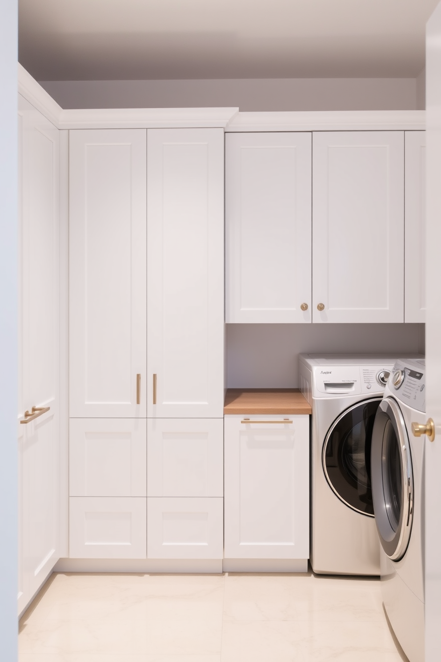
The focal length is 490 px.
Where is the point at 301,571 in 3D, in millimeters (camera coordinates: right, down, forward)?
(404, 1203, 2471)

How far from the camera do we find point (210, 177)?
2.40 meters

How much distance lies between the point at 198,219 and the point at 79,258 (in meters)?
0.62

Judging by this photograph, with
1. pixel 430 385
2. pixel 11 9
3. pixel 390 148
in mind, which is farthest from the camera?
pixel 390 148

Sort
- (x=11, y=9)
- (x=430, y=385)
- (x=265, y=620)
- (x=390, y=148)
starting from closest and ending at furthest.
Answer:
(x=11, y=9), (x=430, y=385), (x=265, y=620), (x=390, y=148)

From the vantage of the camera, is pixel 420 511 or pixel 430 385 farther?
pixel 420 511

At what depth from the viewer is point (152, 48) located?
8.31ft

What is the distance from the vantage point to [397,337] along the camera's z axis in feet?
9.66

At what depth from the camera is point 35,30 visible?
237cm

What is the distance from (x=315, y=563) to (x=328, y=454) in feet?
1.79

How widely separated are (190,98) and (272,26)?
718mm

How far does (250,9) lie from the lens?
2180 millimetres

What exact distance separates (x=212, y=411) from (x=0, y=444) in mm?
1625

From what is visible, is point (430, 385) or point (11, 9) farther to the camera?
point (430, 385)

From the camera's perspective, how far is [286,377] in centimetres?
295

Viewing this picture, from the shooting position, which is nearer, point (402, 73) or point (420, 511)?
point (420, 511)

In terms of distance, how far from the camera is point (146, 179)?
240cm

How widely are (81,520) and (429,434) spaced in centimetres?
185

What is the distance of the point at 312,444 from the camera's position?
7.87 ft

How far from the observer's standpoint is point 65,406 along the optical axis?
8.02ft

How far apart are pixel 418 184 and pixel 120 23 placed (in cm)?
163

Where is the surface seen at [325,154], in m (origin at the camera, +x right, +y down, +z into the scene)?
(0.53, -0.89, 2.49)

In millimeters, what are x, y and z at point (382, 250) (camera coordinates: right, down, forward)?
(820, -407, 2506)
